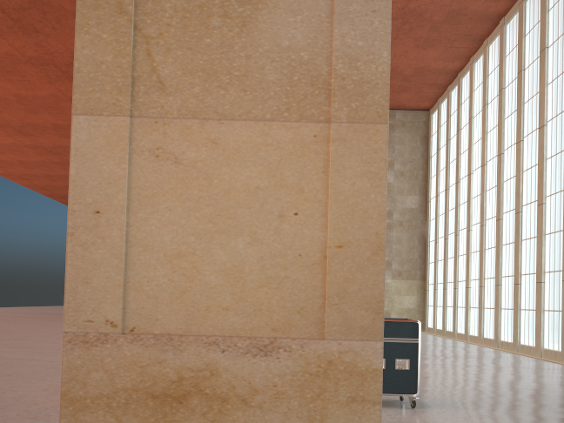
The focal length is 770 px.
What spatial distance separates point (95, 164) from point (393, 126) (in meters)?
56.5

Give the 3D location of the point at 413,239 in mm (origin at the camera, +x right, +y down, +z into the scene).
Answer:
(10510, 2270, 61410)

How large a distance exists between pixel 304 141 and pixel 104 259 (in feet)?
7.23

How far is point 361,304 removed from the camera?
23.7 ft

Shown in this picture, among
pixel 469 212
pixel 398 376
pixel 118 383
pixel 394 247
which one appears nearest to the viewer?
pixel 118 383

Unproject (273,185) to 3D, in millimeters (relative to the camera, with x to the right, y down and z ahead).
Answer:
(-79, -242, 7387)

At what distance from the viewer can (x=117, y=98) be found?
7445 mm

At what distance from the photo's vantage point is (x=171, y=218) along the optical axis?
289 inches

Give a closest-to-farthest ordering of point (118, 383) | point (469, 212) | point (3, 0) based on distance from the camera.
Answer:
point (118, 383) → point (3, 0) → point (469, 212)

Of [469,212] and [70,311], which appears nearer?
[70,311]

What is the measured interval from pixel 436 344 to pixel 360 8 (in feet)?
96.7

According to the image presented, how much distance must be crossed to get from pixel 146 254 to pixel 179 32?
2160mm

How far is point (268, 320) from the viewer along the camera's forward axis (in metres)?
7.24

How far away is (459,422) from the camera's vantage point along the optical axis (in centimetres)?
1173

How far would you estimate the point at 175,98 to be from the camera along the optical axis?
7.48 m

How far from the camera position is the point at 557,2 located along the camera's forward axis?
112ft

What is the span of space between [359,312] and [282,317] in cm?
72

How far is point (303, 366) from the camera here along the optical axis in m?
7.16

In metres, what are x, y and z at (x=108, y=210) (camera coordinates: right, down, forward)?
(-1.65, -0.01, 7.32)

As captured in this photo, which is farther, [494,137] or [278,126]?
[494,137]

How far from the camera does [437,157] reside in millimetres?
58458

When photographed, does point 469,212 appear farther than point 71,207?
Yes

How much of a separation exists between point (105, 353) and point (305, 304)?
1.94 metres
